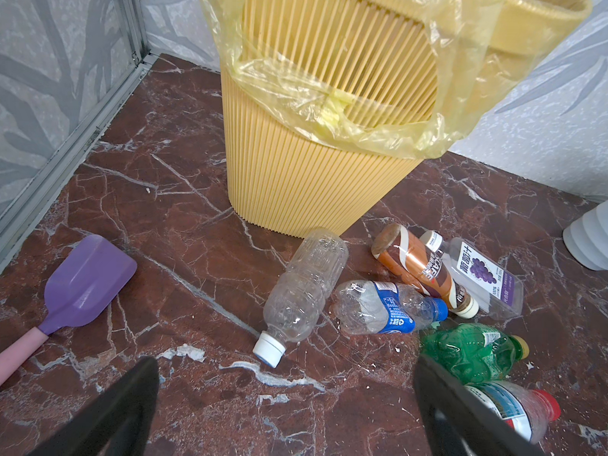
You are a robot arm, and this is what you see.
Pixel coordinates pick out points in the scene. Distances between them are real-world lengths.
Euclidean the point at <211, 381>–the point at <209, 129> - 35.9 cm
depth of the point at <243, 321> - 31.2 cm
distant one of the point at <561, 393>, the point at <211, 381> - the point at <561, 393>
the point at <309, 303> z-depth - 28.8 cm
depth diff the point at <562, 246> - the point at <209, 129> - 12.9 cm
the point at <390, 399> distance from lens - 32.5 cm
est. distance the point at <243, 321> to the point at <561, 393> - 47.5 cm
